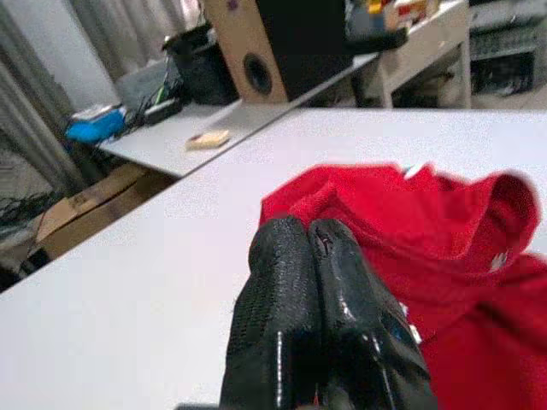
I want to know how far the spot at (279,89) is from the camera. A rough figure will do. Roughly 848 millimeters from the viewpoint.
Now find how far the spot at (503,220) is from the red cloth @ (427,231). A rough figure will do. That's roughly 83 millimeters.
What's the range from the camera to the red cloth @ (427,231)? A rough figure will do. I'd estimate 191 millimeters.
The spot at (503,220) — depth? A rough figure will do. That's 234 millimeters.
In terms of distance to the camera, which is greater: the spot at (102,209) or the spot at (524,191)? I think the spot at (102,209).
Relative to the camera, is the spot at (354,96) farther off than the spot at (73,126)? No.
how far is it the spot at (354,96) to the spot at (279,89)
A rough figure will do. Looks like 294 millimeters.
How far is it from the spot at (524,191) over to the spot at (73,126)? A rough figure will do. Around 1399 millimeters.
